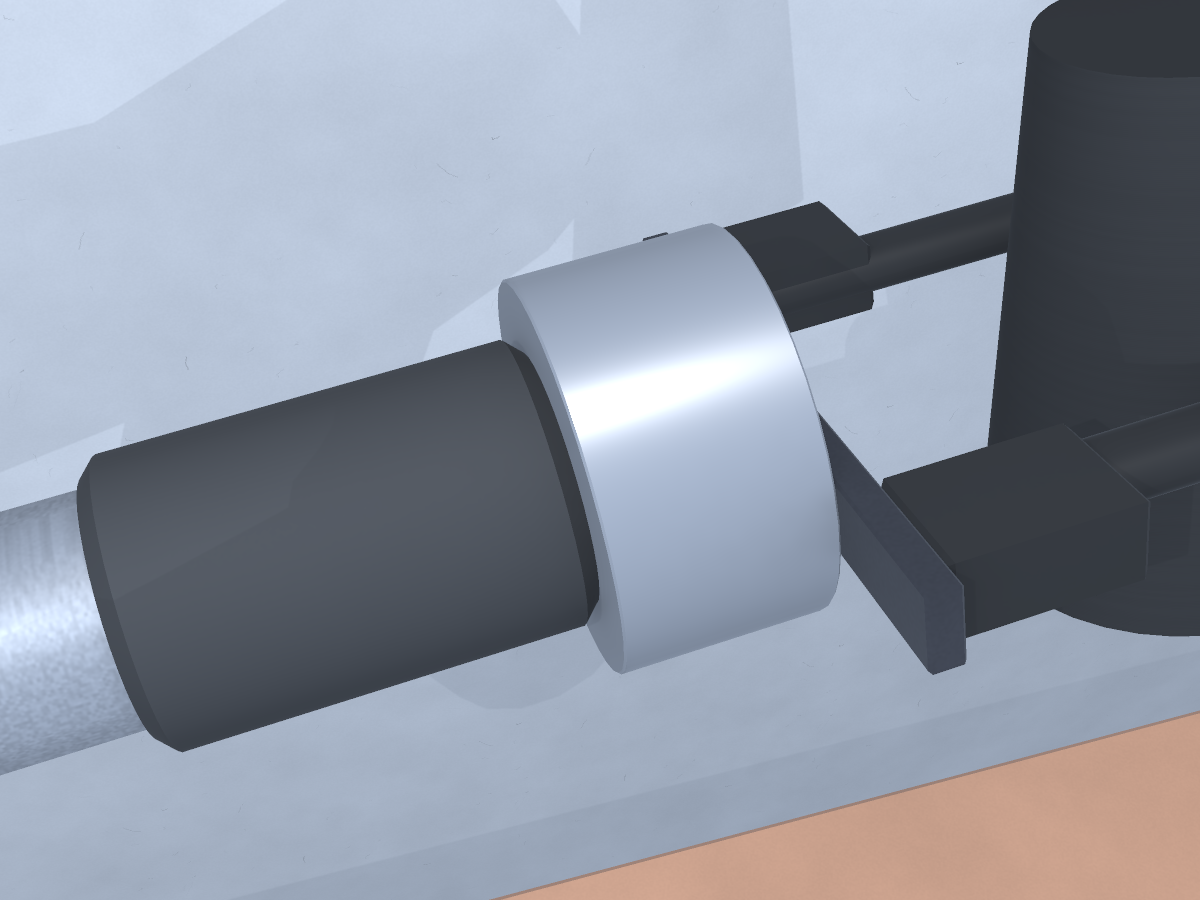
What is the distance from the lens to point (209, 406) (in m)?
0.51

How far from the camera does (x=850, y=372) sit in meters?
0.59

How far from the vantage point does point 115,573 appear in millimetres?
231

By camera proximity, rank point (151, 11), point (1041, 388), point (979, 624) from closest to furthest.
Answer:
1. point (979, 624)
2. point (1041, 388)
3. point (151, 11)

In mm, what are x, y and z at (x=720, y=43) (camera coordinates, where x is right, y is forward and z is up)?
(36, 472, 122)

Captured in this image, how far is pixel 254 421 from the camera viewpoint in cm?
24.7

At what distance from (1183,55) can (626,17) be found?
0.24 m

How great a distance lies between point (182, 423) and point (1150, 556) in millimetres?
334

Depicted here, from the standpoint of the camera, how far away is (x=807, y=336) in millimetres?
572

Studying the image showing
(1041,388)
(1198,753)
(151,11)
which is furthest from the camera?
(1198,753)

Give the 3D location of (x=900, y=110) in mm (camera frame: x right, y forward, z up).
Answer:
(98, 511, 111)

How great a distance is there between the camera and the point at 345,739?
2.172 ft

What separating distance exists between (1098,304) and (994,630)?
51.8cm

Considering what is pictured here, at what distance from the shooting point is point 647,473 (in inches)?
9.17

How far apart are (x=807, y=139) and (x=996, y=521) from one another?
0.30 metres

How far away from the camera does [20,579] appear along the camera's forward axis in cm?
23.5

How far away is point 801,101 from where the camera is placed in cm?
49.6

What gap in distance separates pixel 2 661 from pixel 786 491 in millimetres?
119

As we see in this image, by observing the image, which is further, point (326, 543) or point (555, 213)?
point (555, 213)

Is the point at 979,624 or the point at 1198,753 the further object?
the point at 1198,753

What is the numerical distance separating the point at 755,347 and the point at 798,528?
29 millimetres

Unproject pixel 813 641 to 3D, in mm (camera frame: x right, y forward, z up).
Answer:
(97, 715, -87)
